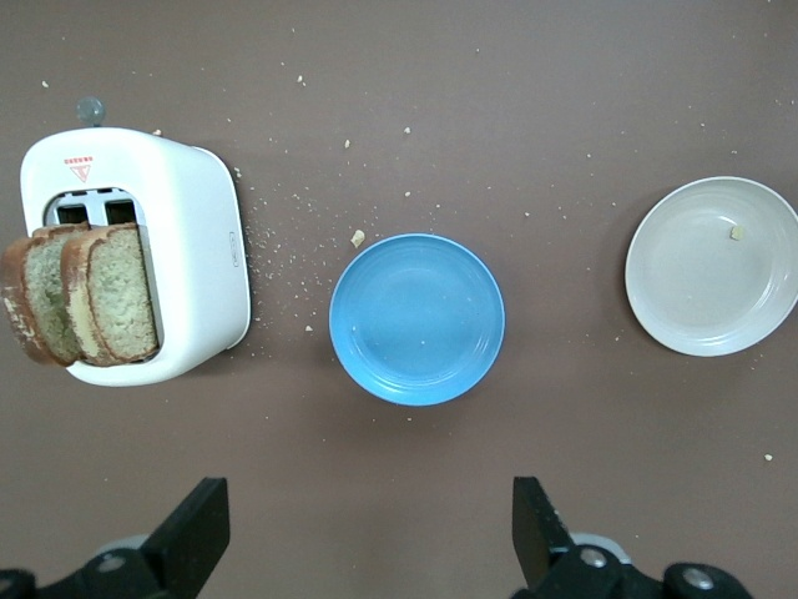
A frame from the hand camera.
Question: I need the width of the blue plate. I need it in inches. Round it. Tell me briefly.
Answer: Roughly 8 inches.

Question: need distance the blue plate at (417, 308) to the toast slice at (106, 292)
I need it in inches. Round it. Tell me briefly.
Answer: Around 12 inches, point to point.

